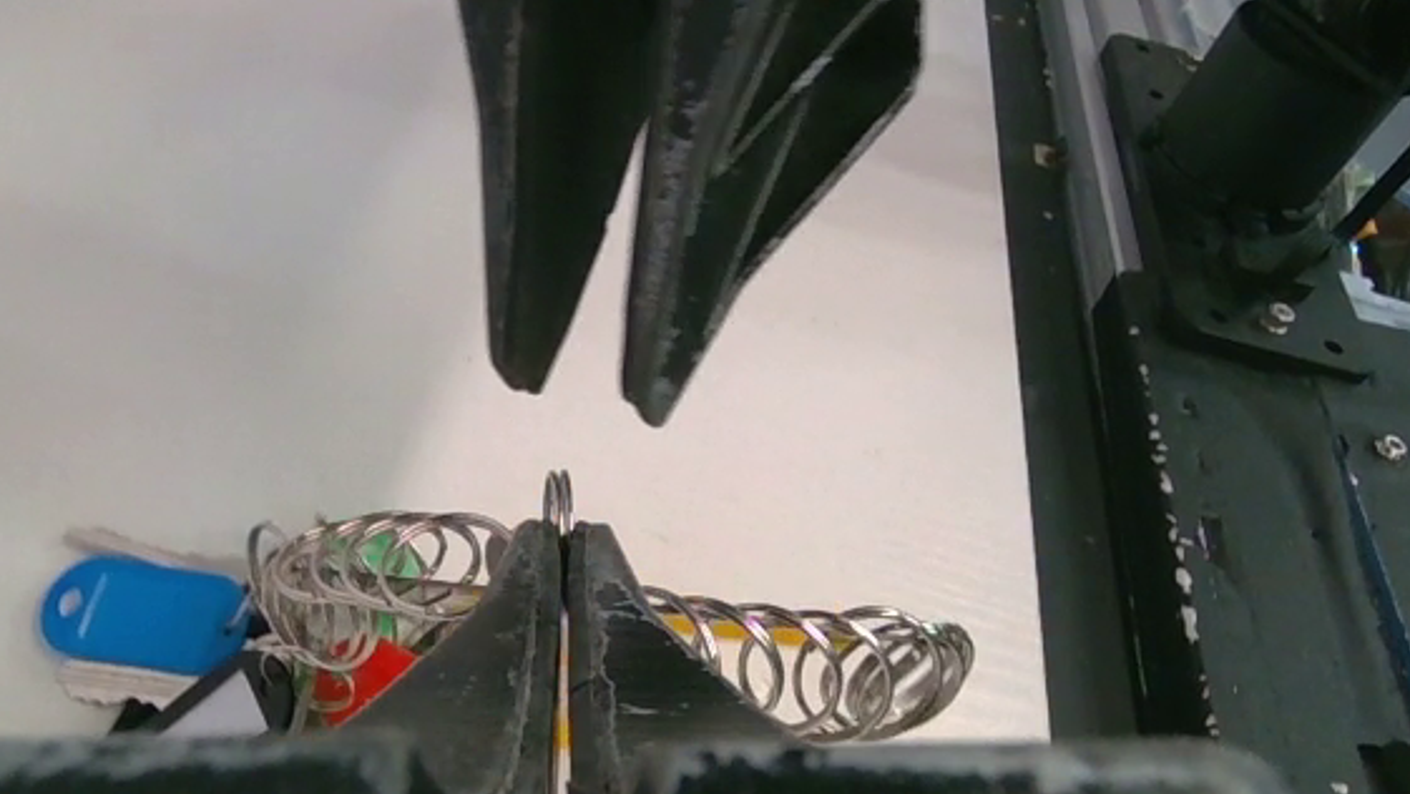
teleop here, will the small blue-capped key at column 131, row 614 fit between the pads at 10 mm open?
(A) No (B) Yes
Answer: (A) No
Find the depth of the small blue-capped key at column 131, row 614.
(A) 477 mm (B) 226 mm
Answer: (B) 226 mm
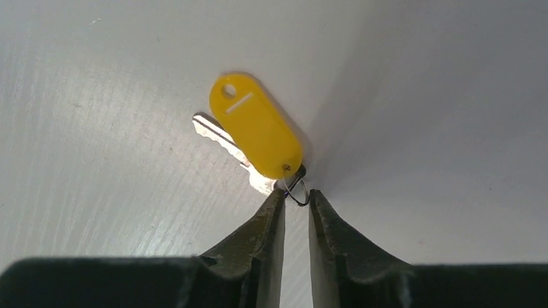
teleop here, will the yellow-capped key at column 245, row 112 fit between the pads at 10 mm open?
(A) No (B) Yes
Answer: (A) No
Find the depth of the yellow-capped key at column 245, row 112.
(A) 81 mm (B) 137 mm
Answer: (B) 137 mm
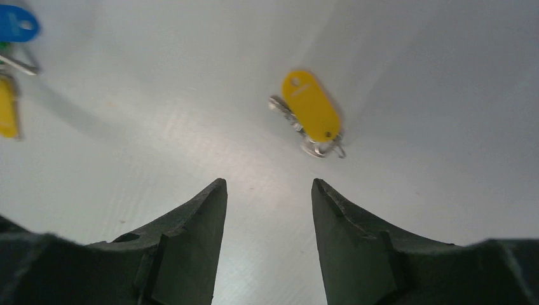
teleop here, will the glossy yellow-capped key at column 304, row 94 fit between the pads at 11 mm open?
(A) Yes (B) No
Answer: (B) No
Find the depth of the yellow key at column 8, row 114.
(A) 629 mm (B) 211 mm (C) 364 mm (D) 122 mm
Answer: (B) 211 mm
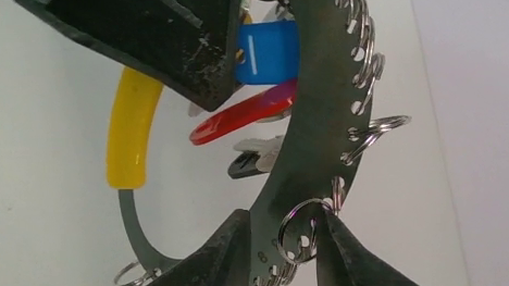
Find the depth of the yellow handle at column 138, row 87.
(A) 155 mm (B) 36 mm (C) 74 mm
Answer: (A) 155 mm
